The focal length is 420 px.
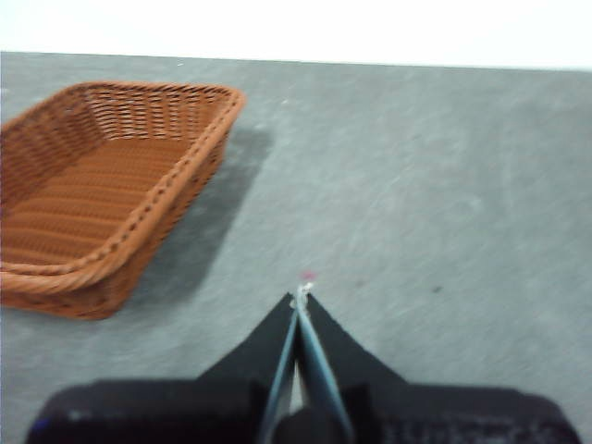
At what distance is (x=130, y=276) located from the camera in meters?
0.265

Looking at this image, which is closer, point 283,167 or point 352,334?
point 352,334

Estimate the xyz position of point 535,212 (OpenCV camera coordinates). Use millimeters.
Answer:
(194, -7, 352)

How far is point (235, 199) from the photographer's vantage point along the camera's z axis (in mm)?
371

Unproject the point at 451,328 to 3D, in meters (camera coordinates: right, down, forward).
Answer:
(0.091, 0.067, 0.258)

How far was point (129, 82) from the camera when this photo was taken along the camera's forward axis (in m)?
0.431

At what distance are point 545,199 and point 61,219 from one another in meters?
0.407

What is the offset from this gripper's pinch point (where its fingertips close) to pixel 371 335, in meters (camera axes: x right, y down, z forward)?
(0.042, 0.044, 0.121)

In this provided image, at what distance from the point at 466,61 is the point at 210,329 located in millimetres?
614

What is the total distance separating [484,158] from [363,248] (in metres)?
0.193

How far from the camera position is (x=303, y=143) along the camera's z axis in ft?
1.499

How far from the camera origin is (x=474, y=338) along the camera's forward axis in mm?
253

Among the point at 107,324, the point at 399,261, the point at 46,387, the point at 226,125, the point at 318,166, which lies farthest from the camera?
the point at 318,166

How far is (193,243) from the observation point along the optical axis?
12.76 inches

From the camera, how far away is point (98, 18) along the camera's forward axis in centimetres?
71.0

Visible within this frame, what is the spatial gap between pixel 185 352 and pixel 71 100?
11.91 inches

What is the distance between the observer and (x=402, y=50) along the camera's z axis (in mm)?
676

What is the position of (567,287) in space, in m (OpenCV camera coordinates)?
(0.179, 0.045, 0.284)

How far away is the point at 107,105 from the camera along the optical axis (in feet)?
1.430

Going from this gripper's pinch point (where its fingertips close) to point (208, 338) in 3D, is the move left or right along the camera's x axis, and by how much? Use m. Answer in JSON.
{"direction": "left", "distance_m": 0.058}

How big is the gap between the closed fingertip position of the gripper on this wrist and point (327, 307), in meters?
0.144

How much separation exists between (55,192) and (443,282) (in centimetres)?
33.1

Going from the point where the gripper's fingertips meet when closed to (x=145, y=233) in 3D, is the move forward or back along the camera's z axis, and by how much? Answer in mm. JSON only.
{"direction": "forward", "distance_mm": 109}

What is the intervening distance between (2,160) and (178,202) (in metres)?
0.156

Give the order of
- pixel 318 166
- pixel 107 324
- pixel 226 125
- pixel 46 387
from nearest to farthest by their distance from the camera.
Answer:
pixel 46 387 → pixel 107 324 → pixel 226 125 → pixel 318 166

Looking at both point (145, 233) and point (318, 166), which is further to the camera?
point (318, 166)
